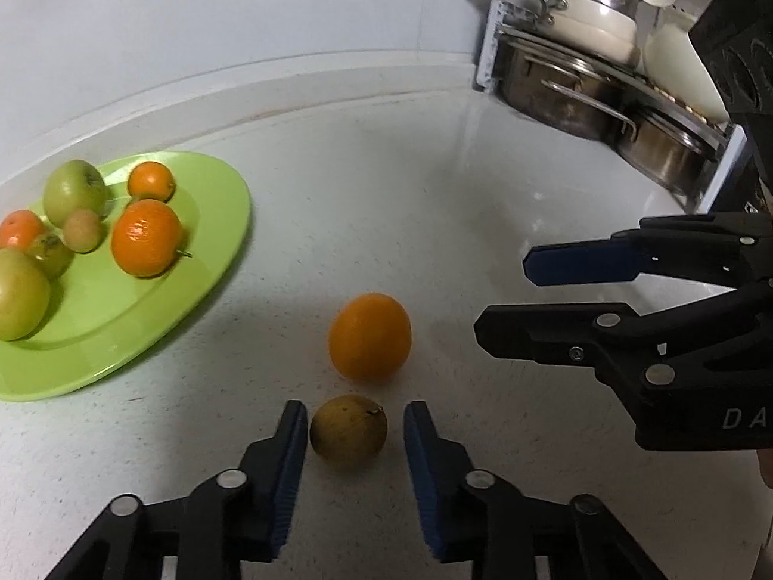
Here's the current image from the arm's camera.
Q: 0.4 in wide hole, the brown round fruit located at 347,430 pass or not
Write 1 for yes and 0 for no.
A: 0
